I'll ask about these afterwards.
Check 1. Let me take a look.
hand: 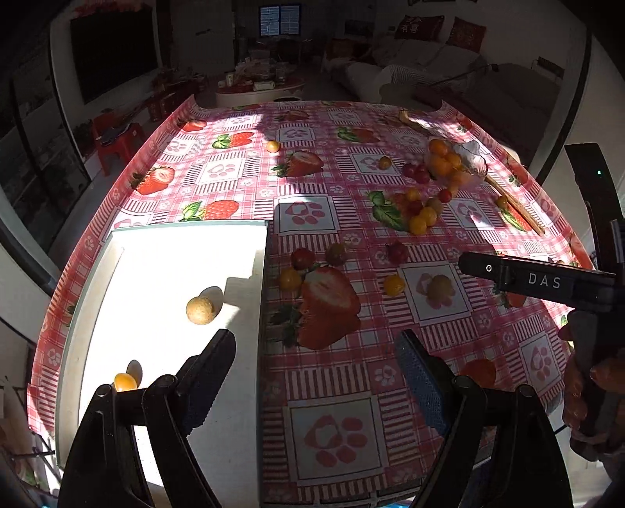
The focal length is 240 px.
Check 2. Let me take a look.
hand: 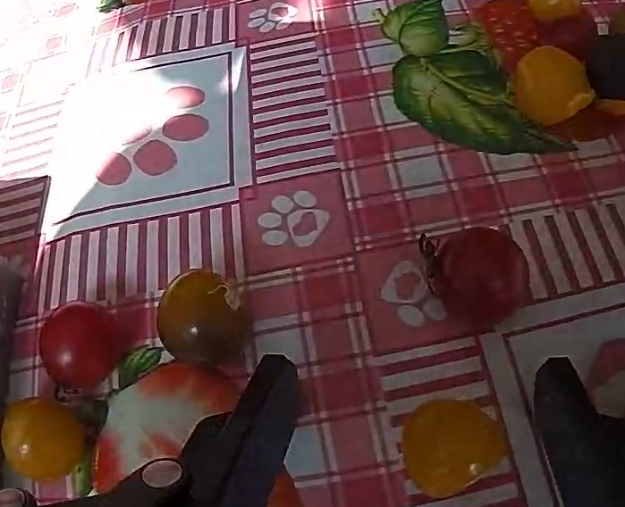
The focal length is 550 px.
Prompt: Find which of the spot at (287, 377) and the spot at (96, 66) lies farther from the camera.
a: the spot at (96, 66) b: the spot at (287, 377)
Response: a

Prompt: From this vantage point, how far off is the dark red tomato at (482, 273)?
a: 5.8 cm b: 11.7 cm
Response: b

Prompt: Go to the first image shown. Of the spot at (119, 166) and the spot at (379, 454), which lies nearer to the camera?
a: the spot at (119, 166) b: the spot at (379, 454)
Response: b

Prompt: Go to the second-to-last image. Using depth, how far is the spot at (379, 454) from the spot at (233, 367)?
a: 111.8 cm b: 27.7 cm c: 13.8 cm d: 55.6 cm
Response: c

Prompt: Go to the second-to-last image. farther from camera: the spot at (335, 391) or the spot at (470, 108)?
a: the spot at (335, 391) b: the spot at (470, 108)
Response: b

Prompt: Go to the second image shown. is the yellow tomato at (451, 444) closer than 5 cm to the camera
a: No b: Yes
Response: a

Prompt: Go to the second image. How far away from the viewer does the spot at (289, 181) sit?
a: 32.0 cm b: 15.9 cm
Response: b

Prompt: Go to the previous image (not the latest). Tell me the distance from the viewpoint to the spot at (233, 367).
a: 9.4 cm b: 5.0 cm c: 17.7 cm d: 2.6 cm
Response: c

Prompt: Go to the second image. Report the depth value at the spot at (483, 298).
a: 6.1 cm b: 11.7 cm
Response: b

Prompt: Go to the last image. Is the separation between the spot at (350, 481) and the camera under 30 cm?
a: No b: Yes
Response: b

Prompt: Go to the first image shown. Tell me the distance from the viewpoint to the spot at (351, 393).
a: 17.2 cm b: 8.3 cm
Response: a

